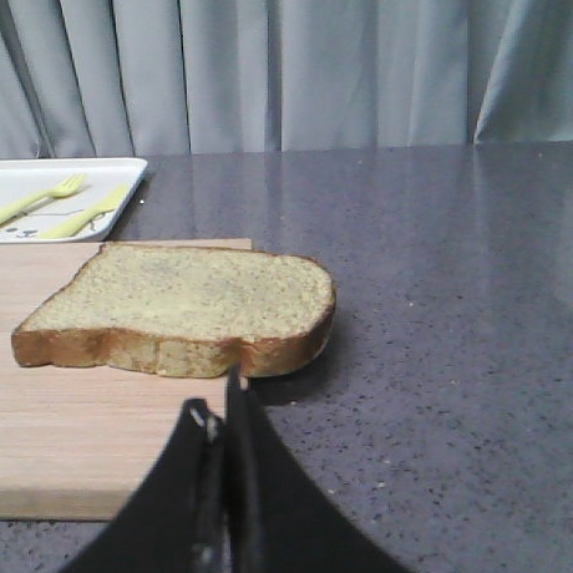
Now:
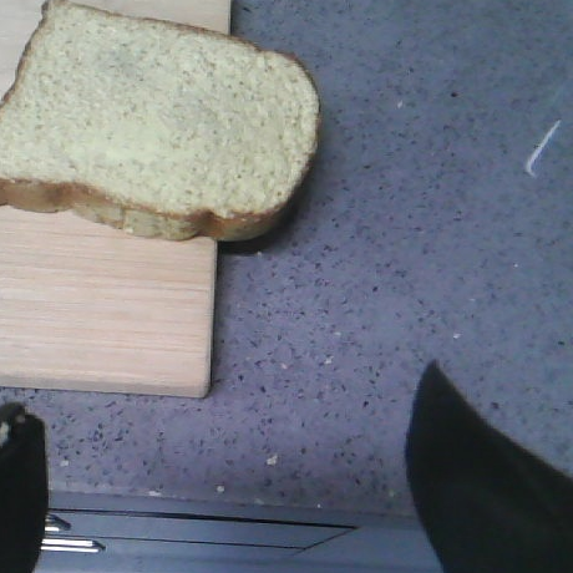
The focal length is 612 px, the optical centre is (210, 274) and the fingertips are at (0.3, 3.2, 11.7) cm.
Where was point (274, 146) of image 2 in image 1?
[294, 301]
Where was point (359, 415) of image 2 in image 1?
[427, 534]
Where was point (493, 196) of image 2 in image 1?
[522, 355]
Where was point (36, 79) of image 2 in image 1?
[89, 279]
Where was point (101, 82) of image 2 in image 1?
[143, 277]
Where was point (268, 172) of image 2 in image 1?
[291, 315]
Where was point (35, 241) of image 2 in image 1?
[72, 386]
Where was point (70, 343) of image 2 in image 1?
[95, 457]
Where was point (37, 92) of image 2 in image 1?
[89, 285]
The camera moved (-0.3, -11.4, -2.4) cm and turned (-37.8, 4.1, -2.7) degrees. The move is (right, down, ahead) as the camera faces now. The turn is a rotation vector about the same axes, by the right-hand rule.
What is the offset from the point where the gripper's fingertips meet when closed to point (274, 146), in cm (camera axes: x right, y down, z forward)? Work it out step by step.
Same point in image 1: (294, 301)
Lens distortion: small
Without the rotation = (294, 301) rotated by (37.8, -4.1, 2.7) degrees = (271, -153)
Disparity in y = -153 - 146 = -299 px
Pixels from centre = -153 - 274 = -427 px
Depth = (focal length * move down - pixels from centre * move ahead) / disparity = (612 * (-11.4) - (-427) * (-2.4)) / (-299) = (-6976.8 - 1024.8) / (-299) = -8001.6 / (-299) = 26.8 cm
Right of the camera = (x - centre x) * depth / focal length = (274 - 210) * 26.8 / 612 = 2.8 cm
Down from the camera = (y - centre y) * depth / focal length = (146 - 274) * 26.8 / 612 = -5.6 cm
Offset = (right, down, depth) - fingertips = (2.8, -5.6, 26.8) - (0.3, 3.2, 11.7) = (2.5, -8.8, 15.1) cm
Between the fingers? no
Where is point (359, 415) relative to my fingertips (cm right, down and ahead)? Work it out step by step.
Same point in image 1: (427, 534)
Lens distortion: small
Without the rotation = (427, 534) rotated by (37.8, -4.1, 2.7) degrees = (366, 120)
Disparity in y = 120 - 415 = -295 px
Pixels from centre = 120 - 274 = -154 px
Depth = (focal length * move down - pixels from centre * move ahead) / disparity = (612 * (-11.4) - (-154) * (-2.4)) / (-295) = (-6976.8 - 369.6) / (-295) = -7346.4 / (-295) = 24.9 cm
Right of the camera = (x - centre x) * depth / focal length = (359 - 210) * 24.9 / 612 = 6.1 cm
Down from the camera = (y - centre y) * depth / focal length = (415 - 274) * 24.9 / 612 = 5.7 cm
Offset = (right, down, depth) - fingertips = (6.1, 5.7, 24.9) - (0.3, 3.2, 11.7) = (5.8, 2.5, 13.2) cm
Between the fingers? no
